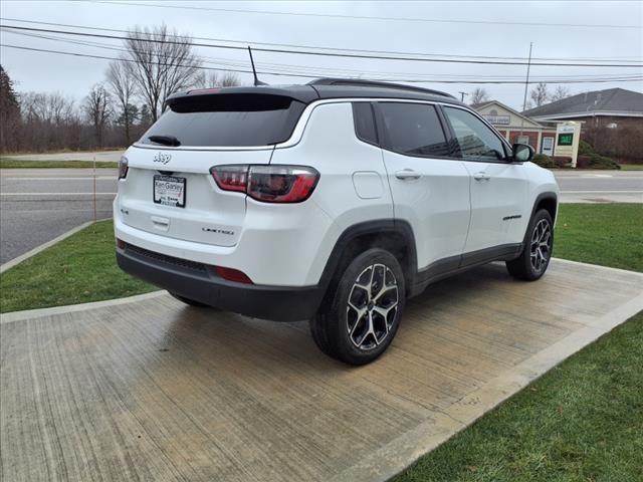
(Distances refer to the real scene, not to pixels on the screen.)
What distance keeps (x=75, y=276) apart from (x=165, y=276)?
312cm

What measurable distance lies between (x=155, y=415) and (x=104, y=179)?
783 inches

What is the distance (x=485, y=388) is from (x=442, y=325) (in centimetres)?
110

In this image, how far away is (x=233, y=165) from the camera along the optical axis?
293 centimetres

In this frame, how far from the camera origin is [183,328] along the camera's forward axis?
4.25 meters

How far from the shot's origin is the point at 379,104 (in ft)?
11.9

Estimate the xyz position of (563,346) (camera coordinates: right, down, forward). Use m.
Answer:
(1.74, 0.76, 3.78)

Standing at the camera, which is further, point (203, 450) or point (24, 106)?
point (24, 106)

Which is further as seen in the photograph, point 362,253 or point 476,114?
point 476,114

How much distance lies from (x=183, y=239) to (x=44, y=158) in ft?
130

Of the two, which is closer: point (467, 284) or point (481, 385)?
point (481, 385)

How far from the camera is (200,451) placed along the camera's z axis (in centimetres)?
261

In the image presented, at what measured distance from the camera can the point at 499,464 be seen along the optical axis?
97.3 inches

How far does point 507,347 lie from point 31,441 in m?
3.06

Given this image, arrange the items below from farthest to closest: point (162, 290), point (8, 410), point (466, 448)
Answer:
point (162, 290), point (8, 410), point (466, 448)

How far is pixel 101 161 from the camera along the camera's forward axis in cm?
3278

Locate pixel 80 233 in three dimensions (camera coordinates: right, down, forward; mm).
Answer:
(-4007, -125, 8766)

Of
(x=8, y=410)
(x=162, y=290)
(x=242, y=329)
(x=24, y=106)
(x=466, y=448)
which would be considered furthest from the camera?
(x=24, y=106)

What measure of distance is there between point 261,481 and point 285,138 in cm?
178

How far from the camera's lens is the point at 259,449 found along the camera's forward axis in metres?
2.62

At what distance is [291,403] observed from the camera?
3.07 m

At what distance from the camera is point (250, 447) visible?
264 cm

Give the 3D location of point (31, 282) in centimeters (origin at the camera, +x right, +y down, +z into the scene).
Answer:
(-310, 45, 562)
